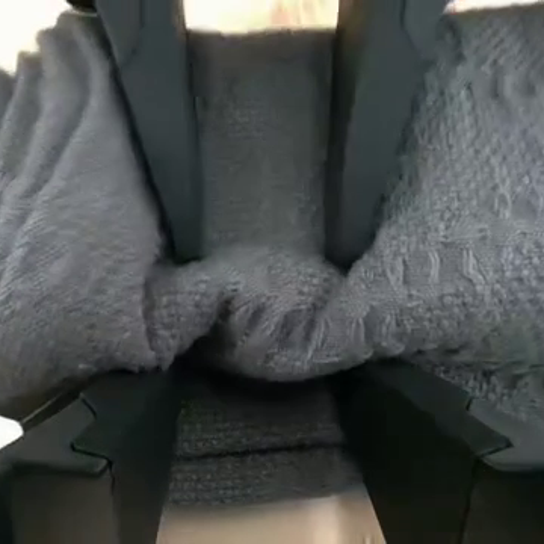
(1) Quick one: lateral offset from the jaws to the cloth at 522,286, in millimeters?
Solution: right 39
